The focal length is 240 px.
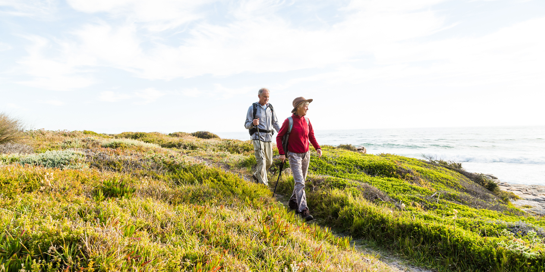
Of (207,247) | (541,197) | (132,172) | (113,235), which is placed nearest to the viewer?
(113,235)

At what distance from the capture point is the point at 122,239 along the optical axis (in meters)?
2.27

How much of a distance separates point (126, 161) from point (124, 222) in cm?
490

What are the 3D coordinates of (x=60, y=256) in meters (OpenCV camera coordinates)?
(-1.76, 1.00, 1.96)

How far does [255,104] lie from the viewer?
21.1 ft

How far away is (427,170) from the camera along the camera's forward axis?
9.80 meters

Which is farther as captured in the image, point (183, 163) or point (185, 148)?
point (185, 148)

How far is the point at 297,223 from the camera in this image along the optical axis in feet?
14.1

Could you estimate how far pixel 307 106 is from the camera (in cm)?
530

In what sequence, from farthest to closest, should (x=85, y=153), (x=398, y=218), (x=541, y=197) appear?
(x=541, y=197) → (x=85, y=153) → (x=398, y=218)

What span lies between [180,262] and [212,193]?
2.69m

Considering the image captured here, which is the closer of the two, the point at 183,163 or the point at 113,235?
the point at 113,235

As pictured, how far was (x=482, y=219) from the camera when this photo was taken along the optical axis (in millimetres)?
4531

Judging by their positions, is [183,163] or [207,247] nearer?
[207,247]

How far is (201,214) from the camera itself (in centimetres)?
362

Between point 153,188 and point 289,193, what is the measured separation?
350 centimetres

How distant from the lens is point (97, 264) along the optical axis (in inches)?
76.9

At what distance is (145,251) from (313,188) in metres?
4.77

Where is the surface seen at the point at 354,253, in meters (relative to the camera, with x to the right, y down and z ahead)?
(1.19, 1.72, 3.46)

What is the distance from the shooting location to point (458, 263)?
143 inches

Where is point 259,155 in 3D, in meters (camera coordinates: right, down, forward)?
(-0.37, 0.54, 6.57)

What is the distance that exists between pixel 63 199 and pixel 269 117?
15.1 ft

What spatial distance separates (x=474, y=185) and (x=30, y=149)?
1707cm
